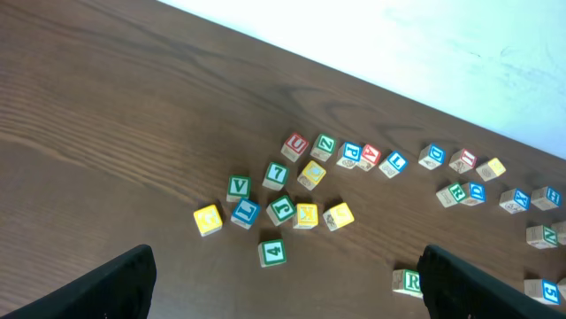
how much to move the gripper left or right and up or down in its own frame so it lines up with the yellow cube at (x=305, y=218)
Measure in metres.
0.029 right, 0.184 down
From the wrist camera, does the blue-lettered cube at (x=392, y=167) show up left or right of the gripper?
right
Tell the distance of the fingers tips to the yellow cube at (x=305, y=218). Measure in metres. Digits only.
0.322
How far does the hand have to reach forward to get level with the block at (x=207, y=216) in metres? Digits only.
0.238
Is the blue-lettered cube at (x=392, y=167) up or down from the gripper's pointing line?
down
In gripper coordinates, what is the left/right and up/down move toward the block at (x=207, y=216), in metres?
0.103 left, 0.163 down
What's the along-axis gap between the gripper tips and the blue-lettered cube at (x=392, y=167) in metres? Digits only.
0.361
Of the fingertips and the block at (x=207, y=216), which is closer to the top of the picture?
the block at (x=207, y=216)
